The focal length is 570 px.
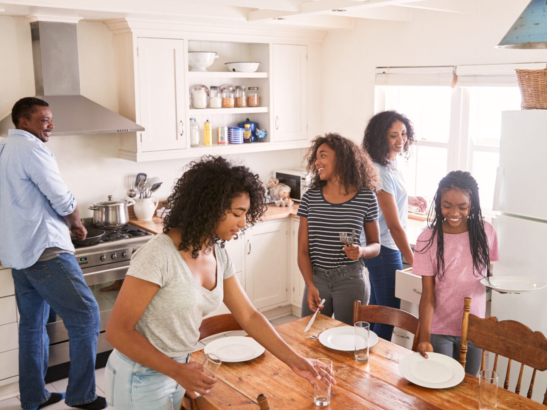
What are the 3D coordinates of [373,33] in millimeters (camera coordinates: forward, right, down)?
(4192, 741, -1268)

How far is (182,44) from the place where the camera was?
3950 millimetres

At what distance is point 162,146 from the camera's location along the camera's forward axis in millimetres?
4006

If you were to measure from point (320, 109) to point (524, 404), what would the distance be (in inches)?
133

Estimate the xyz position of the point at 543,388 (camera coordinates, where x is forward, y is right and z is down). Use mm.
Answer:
(2691, 1308, 888)

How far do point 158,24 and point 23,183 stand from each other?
144cm

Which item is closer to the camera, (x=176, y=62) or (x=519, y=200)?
(x=519, y=200)

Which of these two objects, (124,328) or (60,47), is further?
(60,47)

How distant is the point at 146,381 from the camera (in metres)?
1.76

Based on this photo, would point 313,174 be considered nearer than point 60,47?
Yes

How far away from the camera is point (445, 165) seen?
13.0 feet

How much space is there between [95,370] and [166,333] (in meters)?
2.05

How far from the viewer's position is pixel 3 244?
308 cm

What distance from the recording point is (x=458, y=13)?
3.51m

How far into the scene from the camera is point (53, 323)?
347 cm

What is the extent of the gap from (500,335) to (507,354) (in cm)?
8

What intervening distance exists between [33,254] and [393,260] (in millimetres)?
1914

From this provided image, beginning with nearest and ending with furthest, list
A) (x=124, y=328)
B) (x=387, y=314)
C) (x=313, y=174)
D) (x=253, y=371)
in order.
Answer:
(x=124, y=328) → (x=253, y=371) → (x=387, y=314) → (x=313, y=174)

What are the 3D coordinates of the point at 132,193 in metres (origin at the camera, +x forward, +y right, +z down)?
(4.16, -1.02, -0.08)

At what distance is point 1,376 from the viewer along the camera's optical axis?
3354 mm

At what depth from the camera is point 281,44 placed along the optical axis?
4406mm

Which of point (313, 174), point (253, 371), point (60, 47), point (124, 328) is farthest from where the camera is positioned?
point (60, 47)

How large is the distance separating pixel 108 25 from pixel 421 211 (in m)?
2.56
